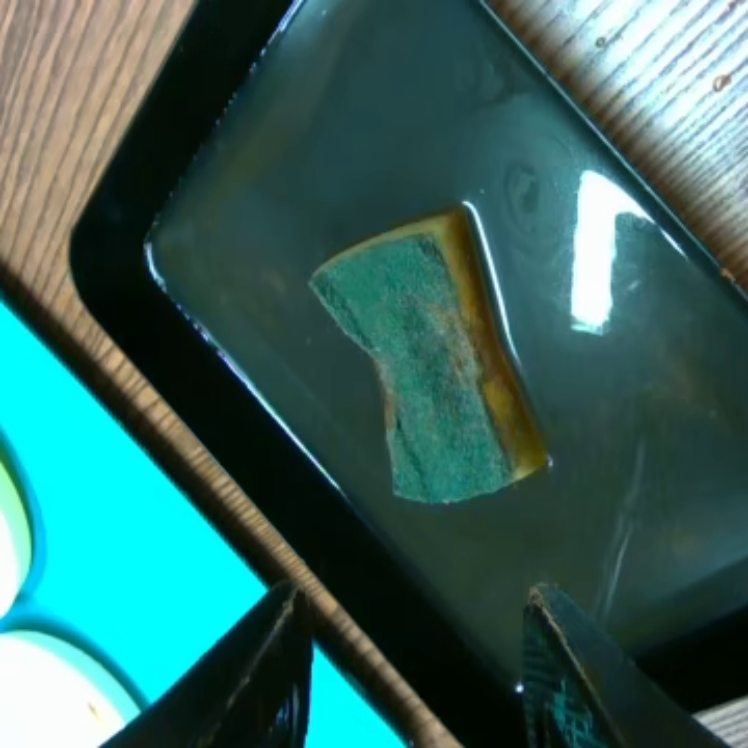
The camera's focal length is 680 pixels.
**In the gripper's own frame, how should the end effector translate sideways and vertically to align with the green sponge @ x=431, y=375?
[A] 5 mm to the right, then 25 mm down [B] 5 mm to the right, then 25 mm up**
A

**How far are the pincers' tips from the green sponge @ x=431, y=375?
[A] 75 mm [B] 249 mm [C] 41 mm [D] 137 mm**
D

